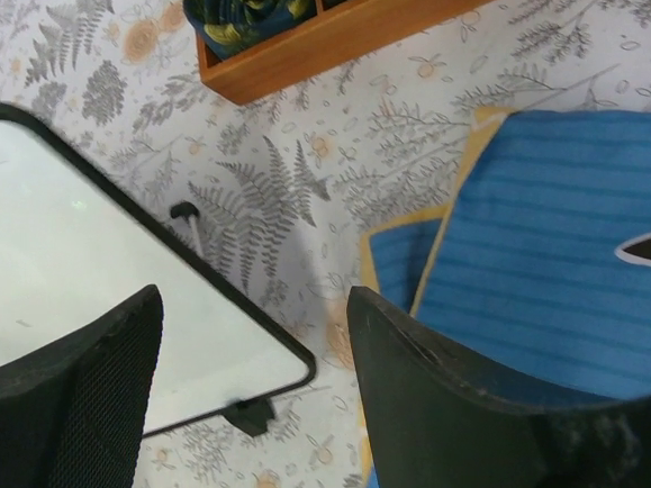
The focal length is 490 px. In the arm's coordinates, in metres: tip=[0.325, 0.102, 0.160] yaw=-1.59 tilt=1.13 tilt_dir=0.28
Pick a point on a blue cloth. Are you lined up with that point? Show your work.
Blue cloth: at (609, 325)
Going straight down, the gripper lands at: (402, 308)
Error right in the picture ≈ 0.096 m
Error up in the picture ≈ -0.009 m
Picture right, in the arm's axes = (cos(yaw), sin(yaw)) = (cos(-1.59), sin(-1.59)) = (-0.019, -1.000)
Picture up, in the arm's axes = (-sin(yaw), cos(yaw)) = (1.000, -0.019)
Move = error right · picture right + error up · picture up = 0.096 · (-0.019, -1.000) + (-0.009) · (1.000, -0.019) = (-0.011, -0.096) m
Target = tip + move = (0.325, 0.102) + (-0.011, -0.096) = (0.314, 0.006) m
Length of the move = √((-0.011)² + (-0.096)²) = 0.097 m
Lined up (within 0.02 m)? 0.097 ≥ 0.02, so no
